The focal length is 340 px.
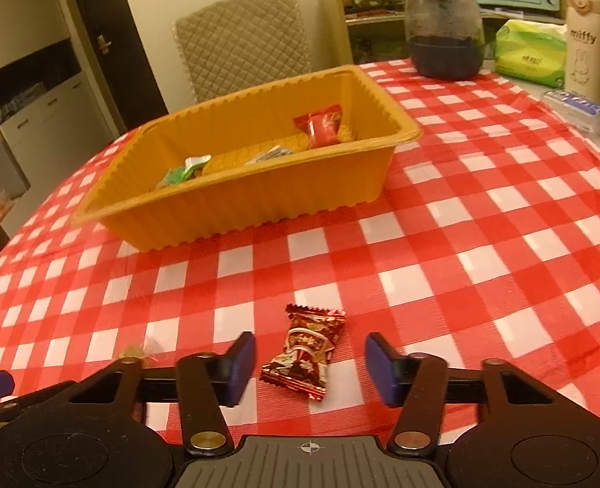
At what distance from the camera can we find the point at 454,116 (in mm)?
358

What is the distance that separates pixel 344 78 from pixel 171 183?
22.0 cm

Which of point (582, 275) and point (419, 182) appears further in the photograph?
point (419, 182)

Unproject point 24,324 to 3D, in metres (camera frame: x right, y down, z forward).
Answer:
(-0.278, 0.077, 0.262)

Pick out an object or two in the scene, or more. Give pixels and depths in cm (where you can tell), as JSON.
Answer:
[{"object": "green tissue pack", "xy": [529, 52], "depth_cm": 40.9}, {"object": "dark glass jar", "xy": [442, 34]}, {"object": "dark red wrapped candy", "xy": [305, 351], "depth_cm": 17.1}, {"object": "white bottle", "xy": [585, 36]}]

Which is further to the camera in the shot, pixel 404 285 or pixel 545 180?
pixel 545 180

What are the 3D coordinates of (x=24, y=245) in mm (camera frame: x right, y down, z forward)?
(-396, -2, 384)

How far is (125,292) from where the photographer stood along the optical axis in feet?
0.853

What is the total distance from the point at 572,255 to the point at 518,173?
0.336 feet

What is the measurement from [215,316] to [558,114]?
16.78 inches

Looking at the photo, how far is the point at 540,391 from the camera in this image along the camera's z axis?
0.211 feet

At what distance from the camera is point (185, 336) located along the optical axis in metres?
0.214

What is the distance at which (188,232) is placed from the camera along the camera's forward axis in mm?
273

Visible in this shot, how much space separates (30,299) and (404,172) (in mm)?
401

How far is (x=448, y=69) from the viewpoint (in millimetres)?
442

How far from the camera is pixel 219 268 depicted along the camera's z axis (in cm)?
25.5

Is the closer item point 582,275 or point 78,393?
point 78,393

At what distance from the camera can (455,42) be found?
16.11 inches
